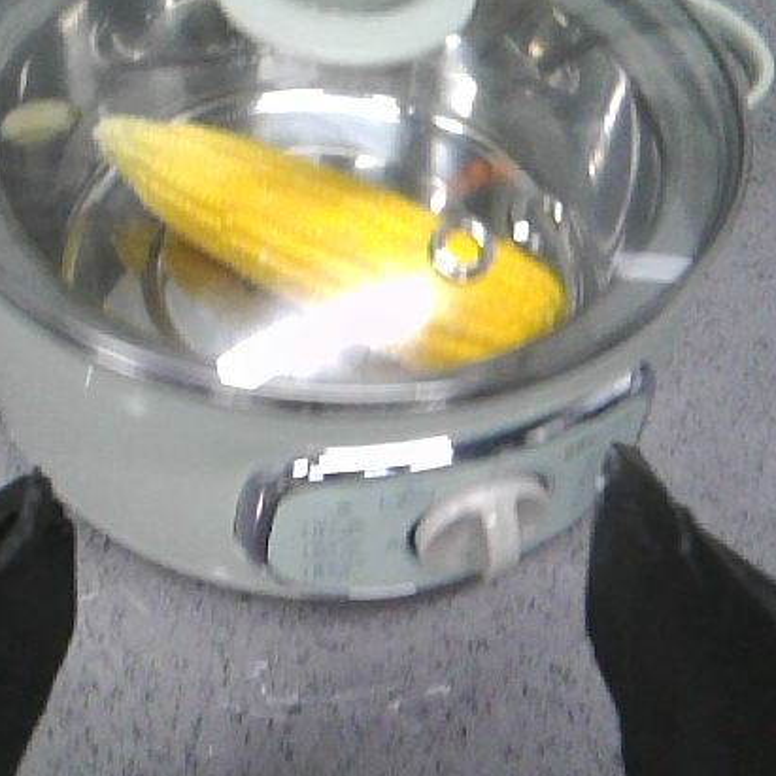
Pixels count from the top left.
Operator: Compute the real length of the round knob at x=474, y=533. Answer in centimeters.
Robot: Approximately 3.8 centimeters.
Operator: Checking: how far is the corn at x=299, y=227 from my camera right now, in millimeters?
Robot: Approximately 294 millimeters.
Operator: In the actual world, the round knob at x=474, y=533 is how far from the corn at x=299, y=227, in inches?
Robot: It comes to 4.4 inches.
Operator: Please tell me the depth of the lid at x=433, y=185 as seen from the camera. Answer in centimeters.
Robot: About 35.5 centimeters from the camera.
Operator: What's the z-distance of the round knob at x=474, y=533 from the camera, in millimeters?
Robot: That's 241 millimeters.
